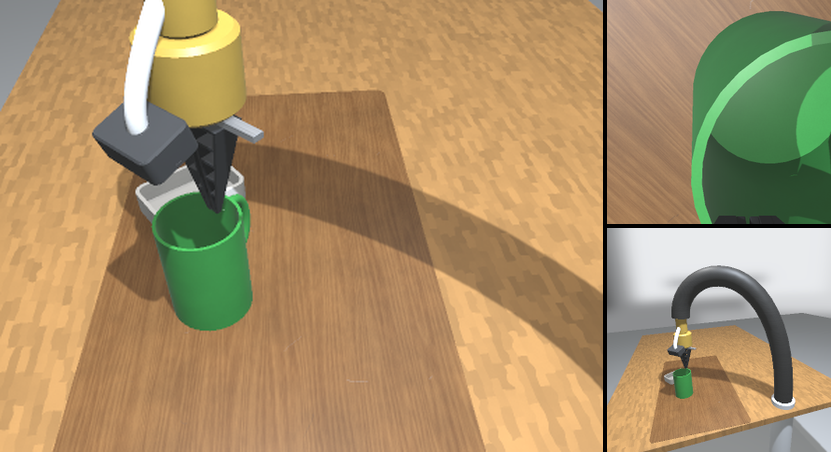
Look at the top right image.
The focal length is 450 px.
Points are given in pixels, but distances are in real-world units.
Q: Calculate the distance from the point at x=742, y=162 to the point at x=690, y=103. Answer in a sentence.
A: That's roughly 0.040 m.
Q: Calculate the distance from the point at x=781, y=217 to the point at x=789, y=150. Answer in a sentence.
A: That's roughly 0.062 m.
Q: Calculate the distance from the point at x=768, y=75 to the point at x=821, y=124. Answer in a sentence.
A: That's roughly 0.038 m.
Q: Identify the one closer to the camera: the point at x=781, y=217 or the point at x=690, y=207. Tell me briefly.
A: The point at x=781, y=217.
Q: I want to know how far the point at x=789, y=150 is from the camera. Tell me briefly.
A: Maybe 0.235 m.
